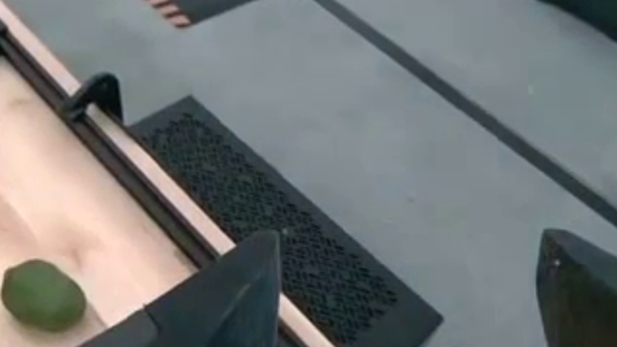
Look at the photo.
Q1. What distance is point (498,27) from the camera at? Measure in meters. No need to be exact.
A1. 2.5 metres.

Q2. Going by depth from the camera, is point (81,311) the nearer one relative to point (508,159)? Return a boolean.
A2. True

Q3. Distance from point (81,311) to point (562,6)? Measure in meters. No need to be exact.
A3. 2.7 metres.

Q4. Looking at this photo, is point (600,184) or point (562,6) farther from where the picture was taken?
A4. Point (562,6).

Q5. How much is the distance from point (498,27) to point (508,159)? Measure in meters. No need to be exact.
A5. 0.8 metres.

Q6. Point (498,295) or point (228,29), which one's closer?
A6. Point (498,295).

Q7. If I drew a straight line from point (600,184) to point (228,29), how long would it be? Measure in meters. No need to be exact.
A7. 1.4 metres.

